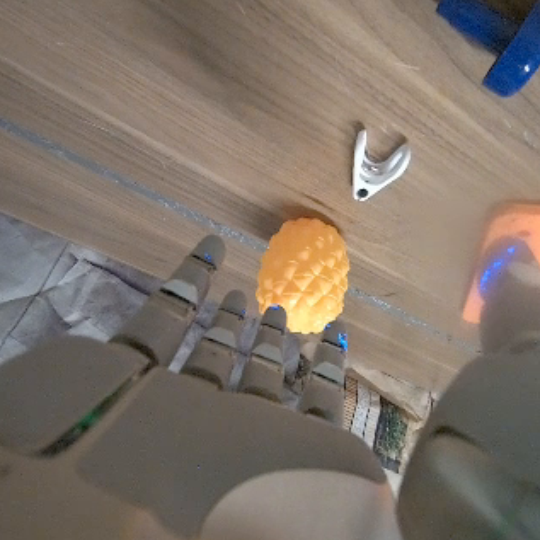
Question: Looking at this photo, what's the depth of the ball at (304,275)?
Answer: 31.4 cm.

Question: Find the true width of the ball at (304,275).
Answer: 7.6 cm.

